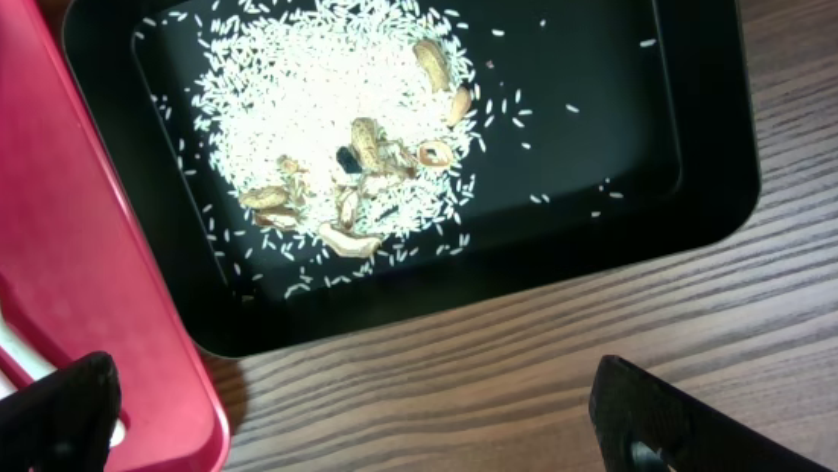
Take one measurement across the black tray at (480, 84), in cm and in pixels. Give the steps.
Actual span ≈ 27.1 cm
Opposite edges: (117, 168), (738, 26)
Apparent span = √((738 - 117)² + (168 - 26)²) = 637 px
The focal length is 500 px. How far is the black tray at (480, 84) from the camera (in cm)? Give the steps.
Distance from the camera = focal length · actual span / apparent span = 500 · 27.1 / 637 = 21.3 cm
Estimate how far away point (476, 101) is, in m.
0.241
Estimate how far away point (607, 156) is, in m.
0.242
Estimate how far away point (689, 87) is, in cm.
22.1
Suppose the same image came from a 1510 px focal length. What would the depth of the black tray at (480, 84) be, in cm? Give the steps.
Distance from the camera = focal length · actual span / apparent span = 1510 · 27.1 / 637 = 64.2 cm
